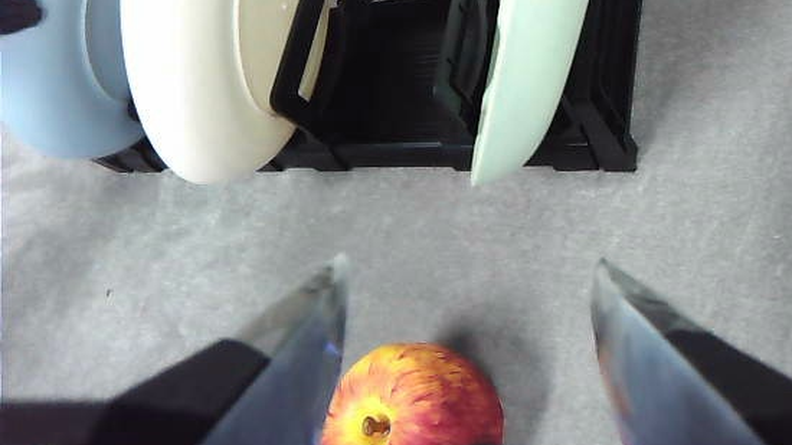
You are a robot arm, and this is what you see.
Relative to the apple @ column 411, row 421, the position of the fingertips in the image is higher.
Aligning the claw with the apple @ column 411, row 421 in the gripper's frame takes 0.023m to the left and 0.113m down.
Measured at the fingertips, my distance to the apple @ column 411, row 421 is 0.140m.
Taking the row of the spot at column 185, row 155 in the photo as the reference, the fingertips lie below it.
